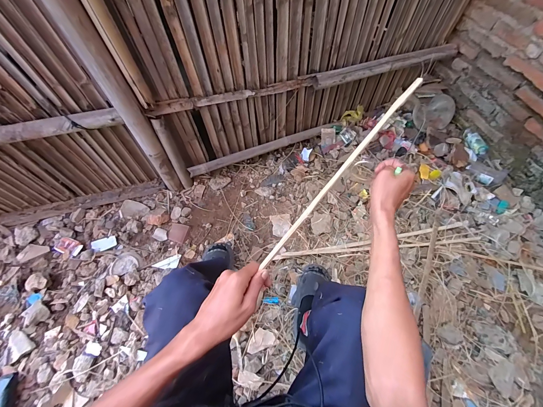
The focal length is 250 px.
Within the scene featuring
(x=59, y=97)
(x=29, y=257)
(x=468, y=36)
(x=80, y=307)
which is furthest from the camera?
(x=468, y=36)

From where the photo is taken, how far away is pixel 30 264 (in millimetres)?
1101

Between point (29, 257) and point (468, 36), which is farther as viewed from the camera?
point (468, 36)

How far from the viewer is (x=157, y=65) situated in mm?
823

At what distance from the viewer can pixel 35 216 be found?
119.7 cm

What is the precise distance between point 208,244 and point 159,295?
67.7cm

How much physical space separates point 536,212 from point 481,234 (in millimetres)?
306

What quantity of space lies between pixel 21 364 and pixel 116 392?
3.168 ft

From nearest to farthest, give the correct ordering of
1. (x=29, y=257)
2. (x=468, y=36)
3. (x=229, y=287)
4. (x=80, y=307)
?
(x=229, y=287)
(x=80, y=307)
(x=29, y=257)
(x=468, y=36)

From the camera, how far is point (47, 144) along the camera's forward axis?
37.52 inches

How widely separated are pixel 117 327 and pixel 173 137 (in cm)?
78.3

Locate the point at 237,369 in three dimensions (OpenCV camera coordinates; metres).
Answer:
(-0.122, 0.588, 0.875)

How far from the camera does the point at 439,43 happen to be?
1244mm

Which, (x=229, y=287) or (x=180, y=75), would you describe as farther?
(x=180, y=75)

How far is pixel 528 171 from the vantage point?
1.14m

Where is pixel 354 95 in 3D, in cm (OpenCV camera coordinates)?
(43.3, -56.7, 129.5)

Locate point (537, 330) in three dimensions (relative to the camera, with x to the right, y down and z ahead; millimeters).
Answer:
(1005, 481, 933)

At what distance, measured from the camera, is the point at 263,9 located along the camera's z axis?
2.631 feet

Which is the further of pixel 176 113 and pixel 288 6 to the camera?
pixel 176 113

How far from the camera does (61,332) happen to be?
3.161 feet

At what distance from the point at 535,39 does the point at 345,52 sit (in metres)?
0.75

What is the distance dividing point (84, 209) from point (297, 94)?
1.15 metres

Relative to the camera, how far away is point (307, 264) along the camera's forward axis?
3.428 feet
